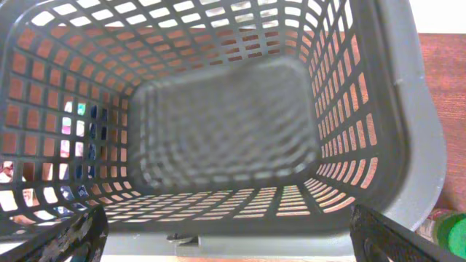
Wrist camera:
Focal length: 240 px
> How distant is the green-lidded jar located at (442, 229) from the gripper fingertips?
1: 127 mm
2: 353 mm
3: 212 mm
4: 588 mm
2
